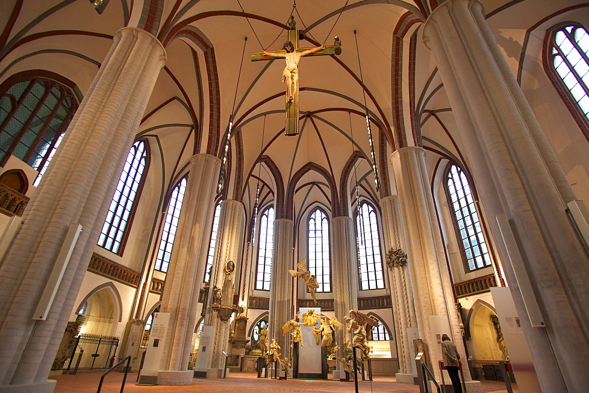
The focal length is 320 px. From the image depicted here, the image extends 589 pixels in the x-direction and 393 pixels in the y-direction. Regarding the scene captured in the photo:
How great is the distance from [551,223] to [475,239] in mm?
13496

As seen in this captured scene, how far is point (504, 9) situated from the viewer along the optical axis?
31.7 feet

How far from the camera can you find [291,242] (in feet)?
54.6

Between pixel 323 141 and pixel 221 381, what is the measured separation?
40.6ft

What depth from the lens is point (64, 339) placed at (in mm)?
12005

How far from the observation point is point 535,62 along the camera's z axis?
10.8 m

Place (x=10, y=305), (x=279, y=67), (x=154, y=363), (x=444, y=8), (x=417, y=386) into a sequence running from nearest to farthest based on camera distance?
(x=10, y=305), (x=444, y=8), (x=154, y=363), (x=417, y=386), (x=279, y=67)

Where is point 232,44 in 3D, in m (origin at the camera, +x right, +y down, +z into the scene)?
(-2.23, -5.51, 11.65)

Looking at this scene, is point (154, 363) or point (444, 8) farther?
point (154, 363)

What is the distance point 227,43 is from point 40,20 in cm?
559

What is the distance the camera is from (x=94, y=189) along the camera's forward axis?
486 centimetres

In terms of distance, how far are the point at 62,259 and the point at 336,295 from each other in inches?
500

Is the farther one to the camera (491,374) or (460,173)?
(460,173)

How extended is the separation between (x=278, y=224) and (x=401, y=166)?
27.2ft

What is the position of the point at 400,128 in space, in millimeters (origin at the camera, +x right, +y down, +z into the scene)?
(3606, -2305, 10887)

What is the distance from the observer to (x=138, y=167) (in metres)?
16.9

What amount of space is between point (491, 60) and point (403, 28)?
5643mm

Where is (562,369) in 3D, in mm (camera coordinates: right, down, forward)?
(2832, 1835, 3387)

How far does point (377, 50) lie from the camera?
1134 centimetres

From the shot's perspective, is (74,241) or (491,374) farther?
(491,374)

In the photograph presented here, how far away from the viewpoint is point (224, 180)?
15.3 metres

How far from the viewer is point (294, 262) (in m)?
21.6

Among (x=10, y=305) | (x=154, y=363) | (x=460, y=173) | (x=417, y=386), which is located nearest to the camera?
(x=10, y=305)
